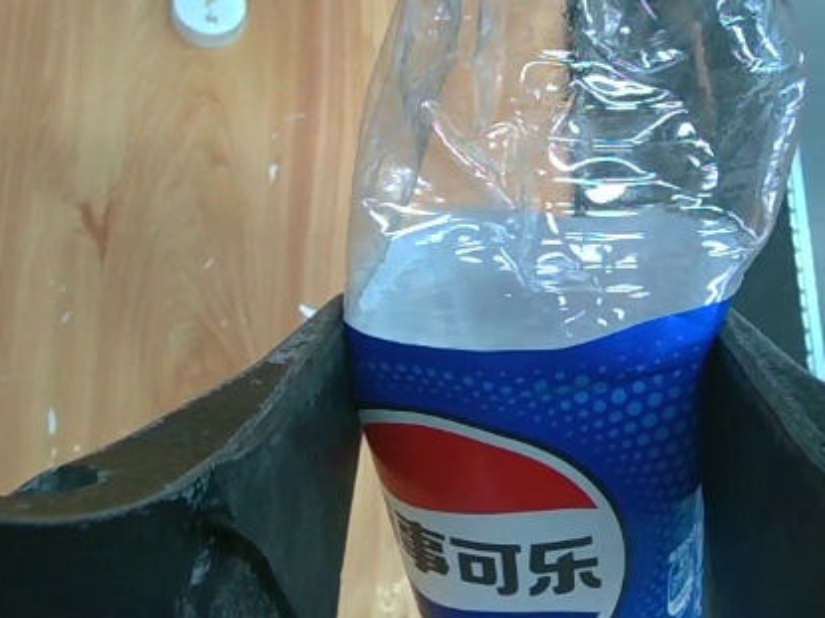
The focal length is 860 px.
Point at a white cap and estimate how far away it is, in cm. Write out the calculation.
Location: (207, 2)
Opposite edges: (171, 10), (247, 10)
Size in the image = 247 - 171 = 76 px
True size ≈ 3.0 cm
Distance = focal length · true size / size in the image = 860 · 3.0 / 76 = 33.9 cm
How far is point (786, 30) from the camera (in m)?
0.12
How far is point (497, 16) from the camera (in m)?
0.11
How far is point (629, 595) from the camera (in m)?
0.13
